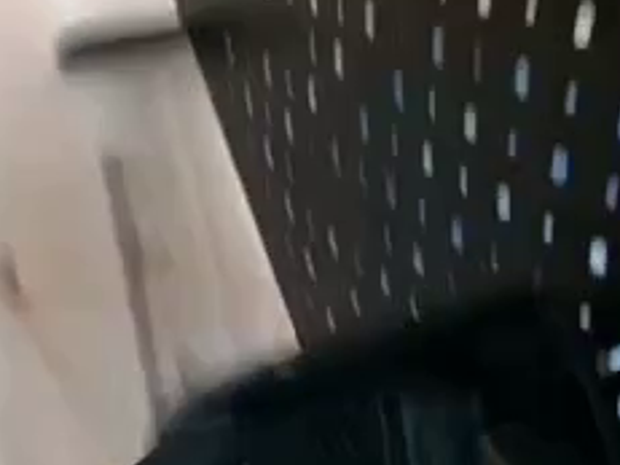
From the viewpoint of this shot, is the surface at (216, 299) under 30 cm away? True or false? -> false
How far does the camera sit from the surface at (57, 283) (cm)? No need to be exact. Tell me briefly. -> Seen from the camera, the surface at (57, 283) lies at a depth of 39 cm.
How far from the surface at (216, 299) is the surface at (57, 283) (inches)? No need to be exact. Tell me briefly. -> From the surface at (57, 283) to the surface at (216, 299) it is 3 in.
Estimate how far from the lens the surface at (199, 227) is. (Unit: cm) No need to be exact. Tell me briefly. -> The z-distance from the camera to the surface at (199, 227) is 42 cm.
